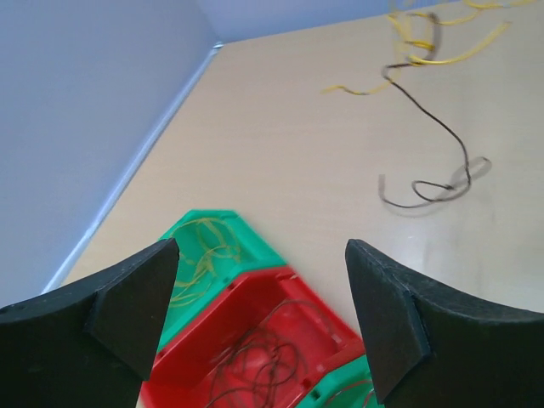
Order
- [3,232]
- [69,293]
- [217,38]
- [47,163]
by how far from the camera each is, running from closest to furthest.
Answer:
1. [69,293]
2. [3,232]
3. [47,163]
4. [217,38]

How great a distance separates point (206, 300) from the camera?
1.036 feet

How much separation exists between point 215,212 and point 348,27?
472 mm

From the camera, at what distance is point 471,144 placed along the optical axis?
0.391 metres

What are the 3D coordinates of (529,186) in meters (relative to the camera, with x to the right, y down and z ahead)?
(0.262, -0.023, 0.337)

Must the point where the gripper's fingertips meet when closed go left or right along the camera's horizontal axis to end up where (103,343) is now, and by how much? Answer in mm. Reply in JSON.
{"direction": "left", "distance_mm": 39}

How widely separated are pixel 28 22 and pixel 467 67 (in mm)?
644

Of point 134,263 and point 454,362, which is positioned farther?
point 134,263

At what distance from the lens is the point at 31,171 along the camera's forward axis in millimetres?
518

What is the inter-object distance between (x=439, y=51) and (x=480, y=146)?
8.05 inches

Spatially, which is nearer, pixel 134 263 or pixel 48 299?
pixel 48 299

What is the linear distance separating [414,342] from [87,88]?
66.0 cm

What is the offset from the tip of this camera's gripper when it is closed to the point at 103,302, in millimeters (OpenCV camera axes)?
(-39, 8, -63)

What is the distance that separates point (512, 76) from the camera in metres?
0.422

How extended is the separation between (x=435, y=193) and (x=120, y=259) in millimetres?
457

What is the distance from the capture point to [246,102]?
62.6 centimetres

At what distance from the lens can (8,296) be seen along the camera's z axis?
1.668ft

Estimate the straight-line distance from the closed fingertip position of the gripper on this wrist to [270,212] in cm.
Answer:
30.3

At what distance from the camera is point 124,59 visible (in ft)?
2.069

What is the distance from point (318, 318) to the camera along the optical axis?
302 millimetres

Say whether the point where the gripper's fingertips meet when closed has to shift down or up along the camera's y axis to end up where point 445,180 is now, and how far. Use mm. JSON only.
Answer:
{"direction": "up", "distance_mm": 48}

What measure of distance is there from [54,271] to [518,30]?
809 mm

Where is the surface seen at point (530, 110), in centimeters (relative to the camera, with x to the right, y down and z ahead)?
(30.0, -11.5, 38.5)

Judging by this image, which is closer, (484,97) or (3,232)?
(484,97)

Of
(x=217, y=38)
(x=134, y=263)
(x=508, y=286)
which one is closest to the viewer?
(x=134, y=263)

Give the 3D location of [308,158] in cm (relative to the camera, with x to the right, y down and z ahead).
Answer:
(4.9, -7.2, 48.1)

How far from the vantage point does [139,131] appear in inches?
26.62
